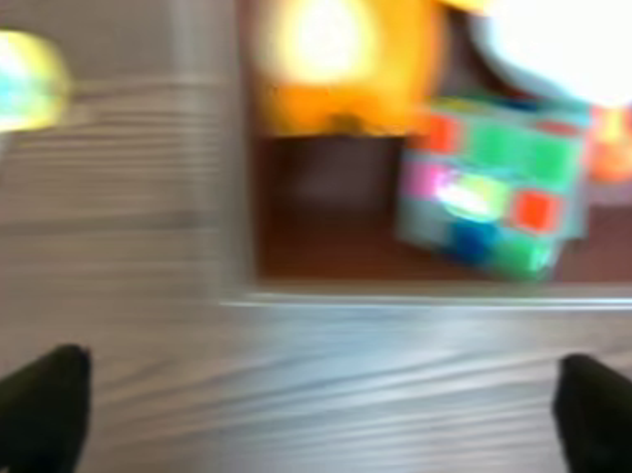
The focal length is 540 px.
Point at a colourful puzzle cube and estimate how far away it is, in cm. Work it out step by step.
Pixel: (495, 155)
Opposite edges: (402, 176), (578, 195)
Size in the image = sqrt((578 - 402)**2 + (195 - 176)**2) = 177 px
True size ~ 6.4 cm
Depth = focal length * true size / size in the image = 540 * 6.4 / 177 = 19.5 cm
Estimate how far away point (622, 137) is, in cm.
21.4
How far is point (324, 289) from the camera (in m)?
0.192
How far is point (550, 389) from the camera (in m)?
0.294
